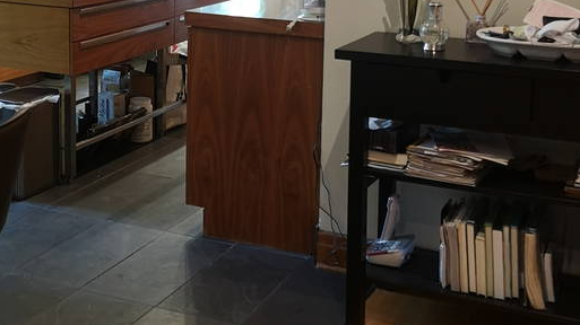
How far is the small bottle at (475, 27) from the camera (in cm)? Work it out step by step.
Opposite edges: (481, 15), (468, 41)
Real span ≈ 9.8 cm
Span in pixels = sqrt((481 - 468)^2 + (41 - 15)^2) = 29 px
Focal length ≈ 930 px
Distance from the camera = focal length * real span / span in pixels = 930 * 9.8 / 29 = 314.3 cm
